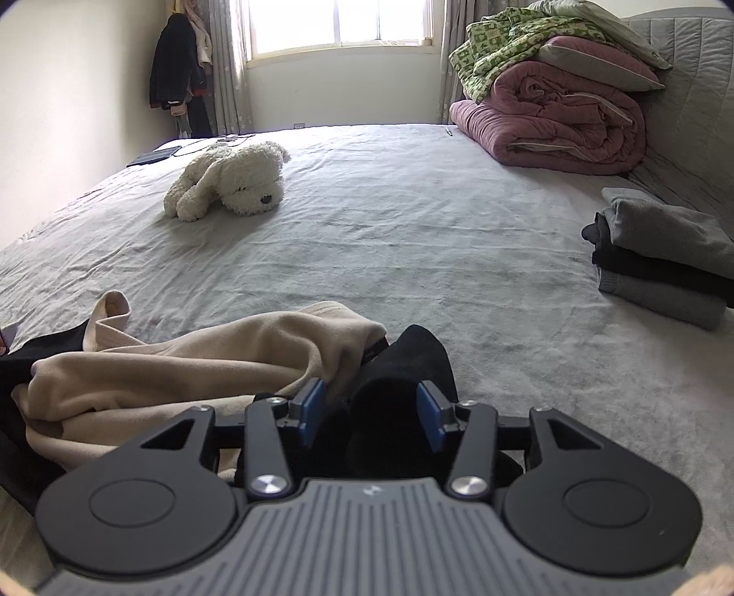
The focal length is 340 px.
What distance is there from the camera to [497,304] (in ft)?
1.09

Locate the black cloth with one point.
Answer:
[404,366]

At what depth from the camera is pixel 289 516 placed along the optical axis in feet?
0.16

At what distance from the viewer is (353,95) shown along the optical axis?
6.964 feet

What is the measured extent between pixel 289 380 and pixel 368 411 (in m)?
0.08

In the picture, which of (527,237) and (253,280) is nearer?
(253,280)

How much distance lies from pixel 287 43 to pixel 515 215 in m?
2.50

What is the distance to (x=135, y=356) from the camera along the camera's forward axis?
204mm

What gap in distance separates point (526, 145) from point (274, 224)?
0.67 m

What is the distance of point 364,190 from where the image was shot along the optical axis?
0.61m

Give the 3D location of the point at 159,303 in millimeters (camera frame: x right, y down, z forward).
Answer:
(-246, -1, 347)

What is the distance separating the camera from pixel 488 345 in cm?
28.3

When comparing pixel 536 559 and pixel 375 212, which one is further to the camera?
pixel 375 212

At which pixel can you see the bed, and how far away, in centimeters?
(413, 229), 47.2 centimeters

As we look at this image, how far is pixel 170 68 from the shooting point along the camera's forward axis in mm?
1648

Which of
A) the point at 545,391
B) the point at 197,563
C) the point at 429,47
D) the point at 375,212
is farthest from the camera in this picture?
the point at 429,47

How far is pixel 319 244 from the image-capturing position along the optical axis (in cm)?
44.4

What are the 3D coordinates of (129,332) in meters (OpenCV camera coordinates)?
(-0.262, 0.030, 0.305)

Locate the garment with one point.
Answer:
[183,366]

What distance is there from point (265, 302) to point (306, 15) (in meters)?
2.65
